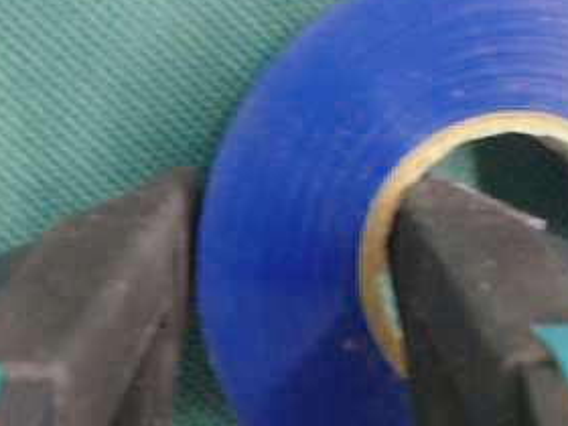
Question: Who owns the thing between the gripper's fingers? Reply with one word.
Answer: Unknown

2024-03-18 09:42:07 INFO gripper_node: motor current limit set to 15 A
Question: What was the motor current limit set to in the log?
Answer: 15 A

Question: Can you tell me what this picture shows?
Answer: A close-up of a roll of blue tape on a green textured surface, with dark gripper fingers around one side of it.

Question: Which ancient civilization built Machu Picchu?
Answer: Machu Picchu was built by the Inca.

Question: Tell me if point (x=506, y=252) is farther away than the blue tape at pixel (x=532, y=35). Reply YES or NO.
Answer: NO

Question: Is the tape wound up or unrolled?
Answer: The tape is wound up in a roll.

